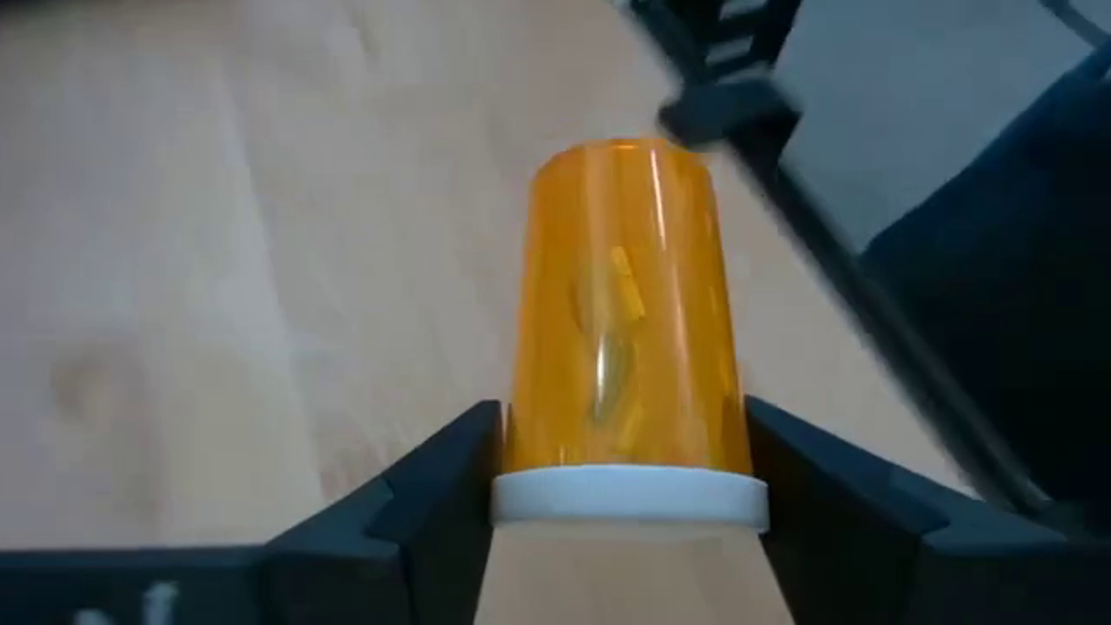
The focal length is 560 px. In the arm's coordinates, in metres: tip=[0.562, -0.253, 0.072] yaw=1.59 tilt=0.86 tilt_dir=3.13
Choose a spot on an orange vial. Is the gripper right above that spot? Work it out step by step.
Orange vial: pixel (627, 313)
Where the gripper would land: (612, 415)
Error right in the image ≈ 0.000 m
Error up in the image ≈ 0.007 m
Image right, in the arm's axes = (cos(yaw), sin(yaw)) = (cos(1.59), sin(1.59)) = (-0.019, 1.000)
Image up, in the arm's axes = (-sin(yaw), cos(yaw)) = (-1.000, -0.019)
Move = error right × image right + error up × image up = 0.000 × (-0.019, 1.000) + 0.007 × (-1.000, -0.019) = (-0.007, 0.000) m
Goal = tip + move = (0.562, -0.253) + (-0.007, 0.000) = (0.555, -0.253) m
Distance to move = √((-0.007)² + 0.000²) = 0.007 m
Lined up (within 0.02 m)? 0.007 < 0.02, so yes
